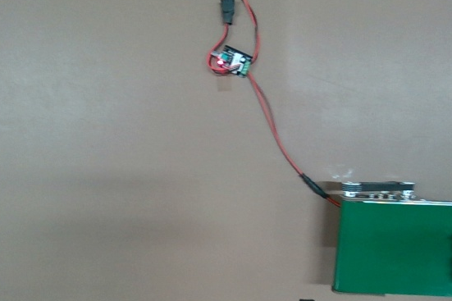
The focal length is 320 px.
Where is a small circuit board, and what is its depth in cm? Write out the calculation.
Position in the image: (232, 59)
Edge pixels: (215, 52), (248, 68)
Size in the image = √((248 - 215)² + (68 - 52)²) = 37 px
Real size ≈ 6.0 cm
Depth = focal length × real size / size in the image = 320 × 6.0 / 37 = 51.9 cm
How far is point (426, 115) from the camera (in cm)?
51.6
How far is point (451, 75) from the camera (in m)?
0.503
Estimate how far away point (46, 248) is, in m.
0.589
